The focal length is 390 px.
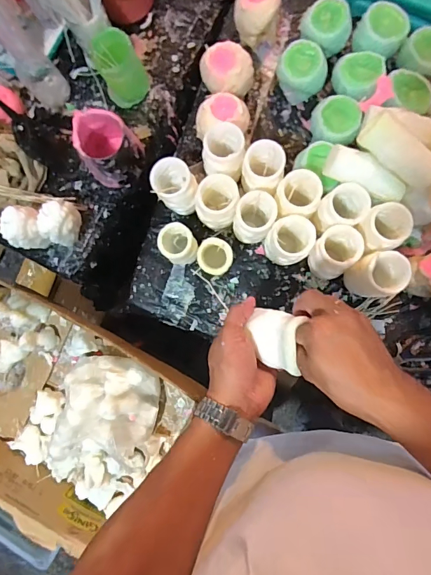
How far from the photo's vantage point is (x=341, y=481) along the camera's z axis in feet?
1.130

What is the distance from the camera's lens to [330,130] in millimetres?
597

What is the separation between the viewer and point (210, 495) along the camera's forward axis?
1.301 feet

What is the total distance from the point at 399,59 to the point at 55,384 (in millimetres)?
890

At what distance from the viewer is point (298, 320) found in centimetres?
41.4

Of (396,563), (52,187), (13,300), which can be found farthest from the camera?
(13,300)

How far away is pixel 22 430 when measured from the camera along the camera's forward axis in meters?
0.824

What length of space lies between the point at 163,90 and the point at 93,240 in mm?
304

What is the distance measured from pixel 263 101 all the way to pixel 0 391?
31.28 inches

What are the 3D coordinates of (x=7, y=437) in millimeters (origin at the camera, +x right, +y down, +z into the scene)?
(-449, 323, 838)

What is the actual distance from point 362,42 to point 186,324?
0.547 m

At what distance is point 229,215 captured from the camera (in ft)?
1.922

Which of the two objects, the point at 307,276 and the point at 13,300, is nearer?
the point at 307,276

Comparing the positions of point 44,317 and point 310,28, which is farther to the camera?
point 44,317

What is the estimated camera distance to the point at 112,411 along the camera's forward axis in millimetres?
693

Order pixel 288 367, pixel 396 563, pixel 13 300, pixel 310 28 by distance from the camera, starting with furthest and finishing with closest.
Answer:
pixel 13 300
pixel 310 28
pixel 288 367
pixel 396 563

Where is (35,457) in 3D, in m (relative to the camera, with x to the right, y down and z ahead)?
(-0.372, 0.353, 0.806)

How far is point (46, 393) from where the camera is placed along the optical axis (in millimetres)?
811

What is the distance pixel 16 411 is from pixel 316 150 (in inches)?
31.31

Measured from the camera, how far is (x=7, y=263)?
5.046 feet

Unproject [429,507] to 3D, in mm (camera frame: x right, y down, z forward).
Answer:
(161, 166, 293)

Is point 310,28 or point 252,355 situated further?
point 310,28

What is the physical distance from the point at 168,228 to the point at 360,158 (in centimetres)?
29.2
